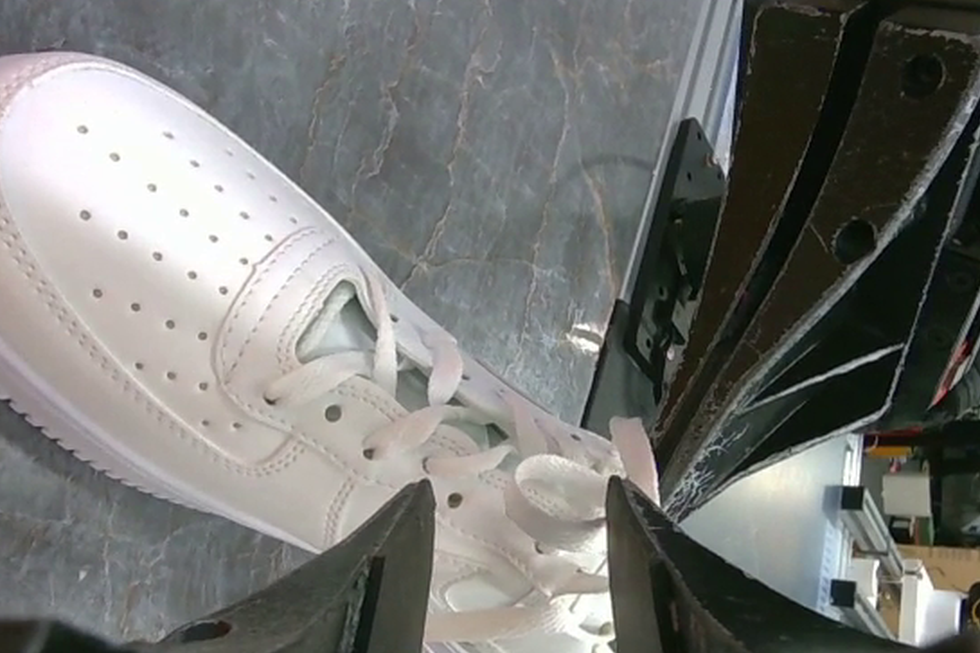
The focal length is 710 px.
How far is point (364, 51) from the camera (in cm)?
27.6
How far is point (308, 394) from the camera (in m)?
0.16
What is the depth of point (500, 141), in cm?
34.2
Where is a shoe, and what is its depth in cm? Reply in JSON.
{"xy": [146, 288], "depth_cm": 15.0}
